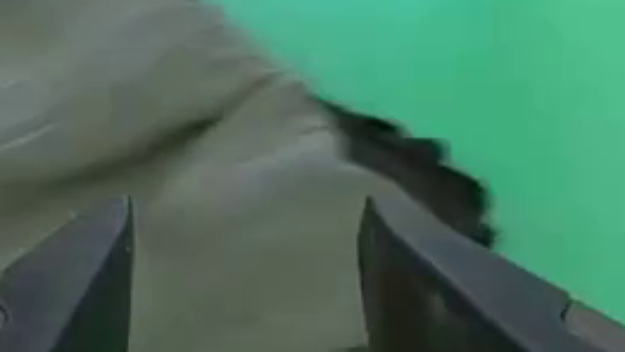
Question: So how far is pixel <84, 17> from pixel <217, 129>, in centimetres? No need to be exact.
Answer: I get 8 cm.

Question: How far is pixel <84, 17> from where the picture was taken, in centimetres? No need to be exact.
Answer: It's about 29 cm away.

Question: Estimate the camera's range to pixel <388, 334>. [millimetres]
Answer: The camera is 96 mm from pixel <388, 334>.

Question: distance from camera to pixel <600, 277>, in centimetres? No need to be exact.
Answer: It's about 29 cm away.

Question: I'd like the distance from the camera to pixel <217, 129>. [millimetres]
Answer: Roughly 252 mm.

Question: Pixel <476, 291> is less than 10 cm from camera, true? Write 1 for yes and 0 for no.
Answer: 1

